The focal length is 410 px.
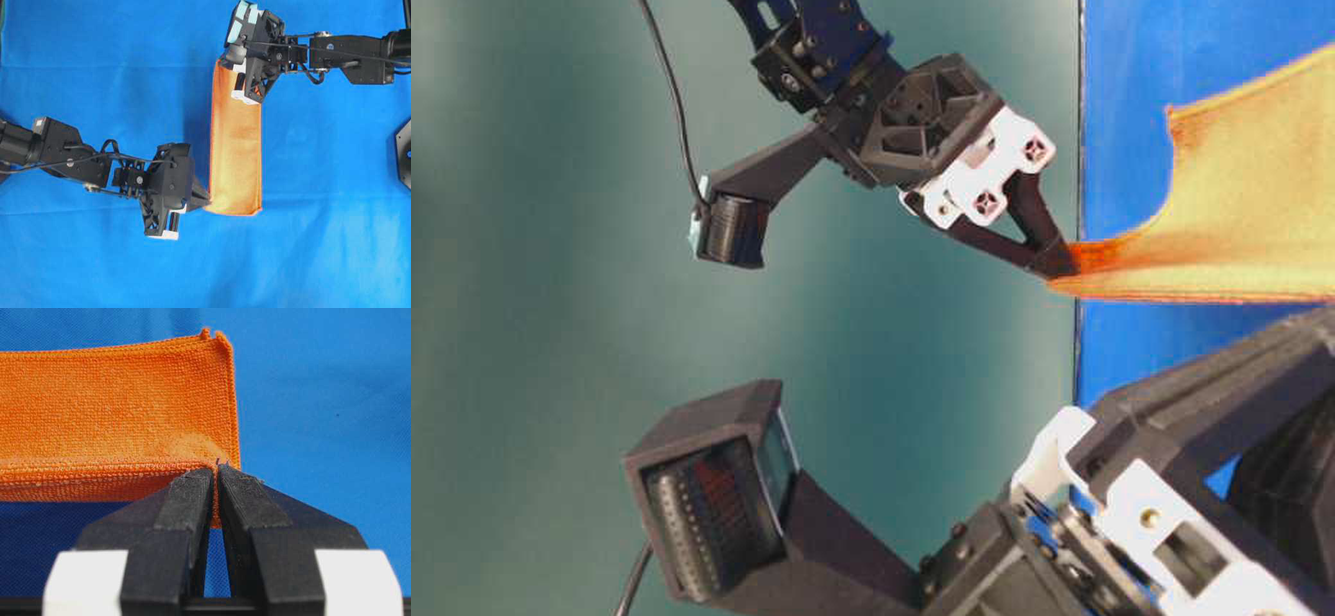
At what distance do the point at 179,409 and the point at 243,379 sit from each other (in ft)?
0.162

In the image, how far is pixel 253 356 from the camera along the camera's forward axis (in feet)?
0.840

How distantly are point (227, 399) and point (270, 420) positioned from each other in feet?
0.111

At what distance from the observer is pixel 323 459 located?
0.237 metres

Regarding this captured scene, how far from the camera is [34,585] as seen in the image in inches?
7.90

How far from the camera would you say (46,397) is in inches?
8.90

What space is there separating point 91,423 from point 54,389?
3.0 centimetres

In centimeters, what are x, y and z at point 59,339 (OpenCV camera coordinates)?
(-8.5, -7.4, 25.0)

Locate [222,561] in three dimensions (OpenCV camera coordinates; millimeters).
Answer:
(13, 53, 211)

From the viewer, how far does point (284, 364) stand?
256 millimetres

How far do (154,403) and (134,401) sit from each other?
0.011m

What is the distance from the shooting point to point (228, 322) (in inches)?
10.33

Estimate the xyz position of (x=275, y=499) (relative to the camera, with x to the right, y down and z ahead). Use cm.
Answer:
(1.9, 1.0, 9.8)

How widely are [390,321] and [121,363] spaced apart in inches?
7.07

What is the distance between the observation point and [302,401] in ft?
0.816

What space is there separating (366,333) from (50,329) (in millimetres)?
203

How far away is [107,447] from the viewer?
0.219 m

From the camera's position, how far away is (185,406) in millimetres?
228
